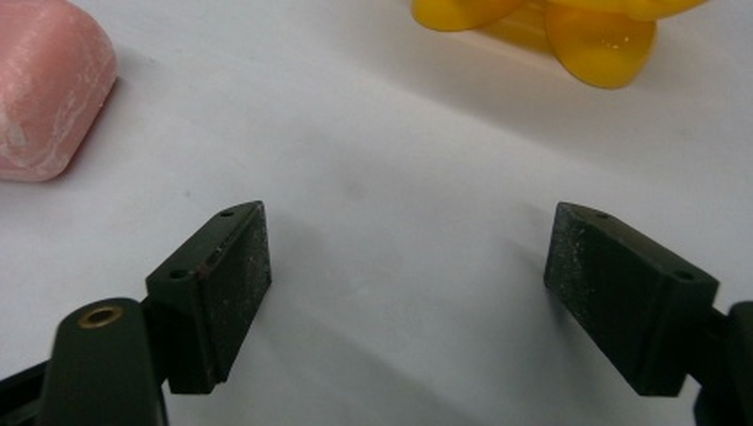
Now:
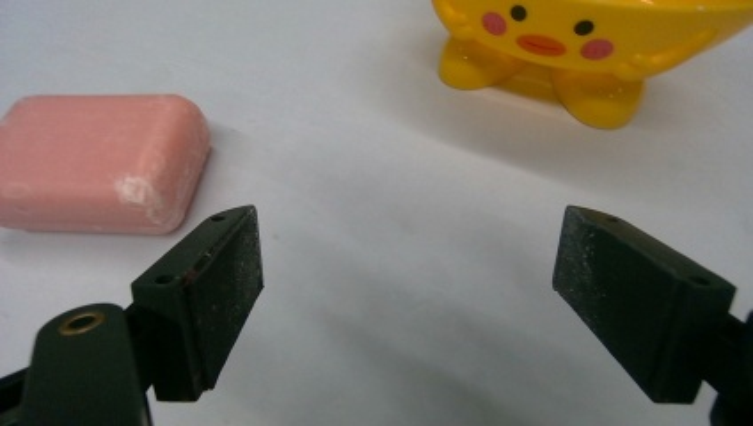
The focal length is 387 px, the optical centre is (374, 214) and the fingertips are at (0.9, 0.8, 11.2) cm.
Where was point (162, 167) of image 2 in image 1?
[25, 90]
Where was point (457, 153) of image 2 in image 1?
[425, 105]
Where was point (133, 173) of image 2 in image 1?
out of view
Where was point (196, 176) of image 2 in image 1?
[91, 111]
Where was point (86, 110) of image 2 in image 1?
out of view
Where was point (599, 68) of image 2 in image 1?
[608, 5]
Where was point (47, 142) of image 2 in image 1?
out of view
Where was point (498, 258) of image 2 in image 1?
[463, 233]
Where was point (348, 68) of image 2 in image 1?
out of view
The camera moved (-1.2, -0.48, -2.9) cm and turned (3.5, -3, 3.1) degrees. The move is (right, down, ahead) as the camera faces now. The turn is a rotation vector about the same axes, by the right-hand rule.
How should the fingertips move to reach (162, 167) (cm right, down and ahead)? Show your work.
In image 1: (25, 90)
Lens distortion: small
Without the rotation = (25, 90) rotated by (-3.5, 3, -3.1) degrees = (60, 138)
Shift in x = 60 - 162 = -102 px
Pixels from centre = 60 - 374 = -314 px
Depth = (focal length * move right - pixels from centre * move ahead) / shift = (387 * (-1.2) - (-314) * (-2.9)) / (-102) = (-464.4 - 910.6) / (-102) = -1375 / (-102) = 13.5 cm
Right of the camera = (x - centre x) * depth / focal length = (162 - 374) * 13.5 / 387 = -7.4 cm
Down from the camera = (y - centre y) * depth / focal length = (167 - 214) * 13.5 / 387 = -1.6 cm
From the fingertips = (right, down, depth) - fingertips = (-7.4, -1.6, 13.5) - (0.9, 0.8, 11.2) = (-8.3, -2.4, 2.3) cm
Is that point where the fingertips would close? no
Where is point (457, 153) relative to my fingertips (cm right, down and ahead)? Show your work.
In image 1: (425, 105)
Lens distortion: small
Without the rotation = (425, 105) rotated by (-3.5, 3, -3.1) degrees = (440, 126)
Shift in y = 126 - 153 = -27 px
Pixels from centre = 126 - 214 = -88 px
Depth = (focal length * move down - pixels from centre * move ahead) / shift = (387 * (-0.48) - (-88) * (-2.9)) / (-27) = (-185.76 - 255.2) / (-27) = -440.96 / (-27) = 16.3 cm
Right of the camera = (x - centre x) * depth / focal length = (457 - 374) * 16.3 / 387 = 3.5 cm
Down from the camera = (y - centre y) * depth / focal length = (153 - 214) * 16.3 / 387 = -2.6 cm
From the fingertips = (right, down, depth) - fingertips = (3.5, -2.6, 16.3) - (0.9, 0.8, 11.2) = (2.6, -3.4, 5.1) cm
Is that point where the fingertips would close? no
